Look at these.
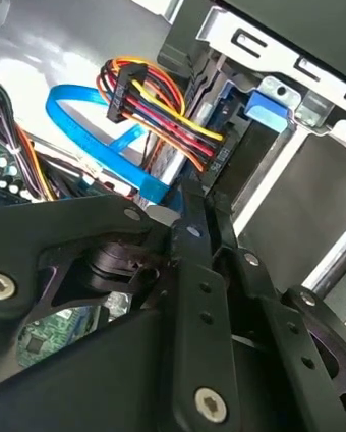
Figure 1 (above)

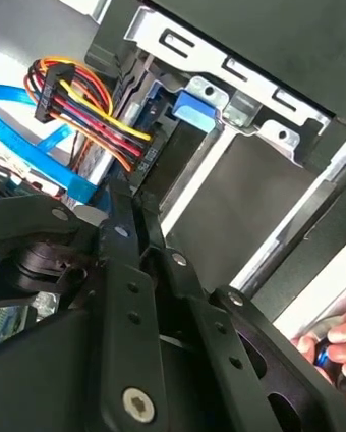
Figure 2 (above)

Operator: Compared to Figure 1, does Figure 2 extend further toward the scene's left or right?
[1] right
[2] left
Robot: [1]
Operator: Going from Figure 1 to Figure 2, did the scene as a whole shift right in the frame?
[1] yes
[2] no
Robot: [2]
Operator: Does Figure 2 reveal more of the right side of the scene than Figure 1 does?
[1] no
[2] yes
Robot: [2]
